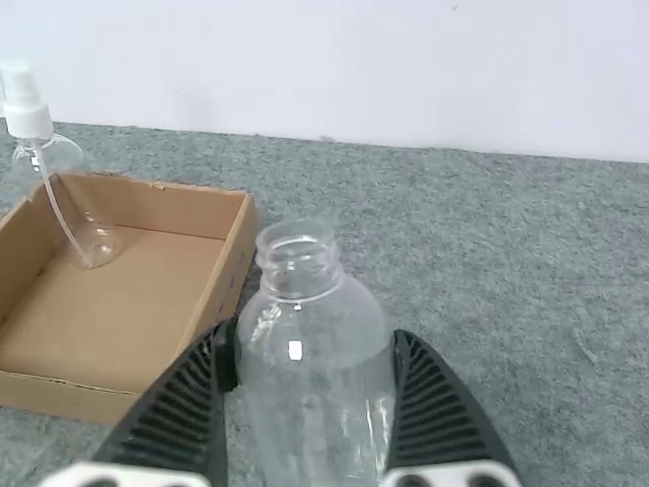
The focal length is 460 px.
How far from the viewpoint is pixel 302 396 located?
4.74 inches

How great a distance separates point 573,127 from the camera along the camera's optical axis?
39.8cm

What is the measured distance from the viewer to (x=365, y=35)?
366 millimetres

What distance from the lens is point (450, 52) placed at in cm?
36.7

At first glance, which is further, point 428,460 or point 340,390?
point 340,390

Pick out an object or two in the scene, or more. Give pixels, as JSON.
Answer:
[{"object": "clear open bottle", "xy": [304, 304]}]

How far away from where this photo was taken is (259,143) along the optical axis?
423 mm

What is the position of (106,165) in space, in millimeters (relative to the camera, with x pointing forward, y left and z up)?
(404, 200, 69)

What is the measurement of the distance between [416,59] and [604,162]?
0.194 metres

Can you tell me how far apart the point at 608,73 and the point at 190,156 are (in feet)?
1.170

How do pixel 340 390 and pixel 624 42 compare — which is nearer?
pixel 340 390

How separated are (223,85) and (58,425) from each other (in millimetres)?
293

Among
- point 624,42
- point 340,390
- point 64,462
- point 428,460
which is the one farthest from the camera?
point 624,42

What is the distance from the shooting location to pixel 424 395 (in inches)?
3.88

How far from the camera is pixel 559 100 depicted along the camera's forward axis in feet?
1.262

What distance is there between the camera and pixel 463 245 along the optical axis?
343 millimetres

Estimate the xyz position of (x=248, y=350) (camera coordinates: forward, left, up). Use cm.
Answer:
(12.2, 2.3, -2.8)

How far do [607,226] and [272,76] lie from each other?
0.987ft
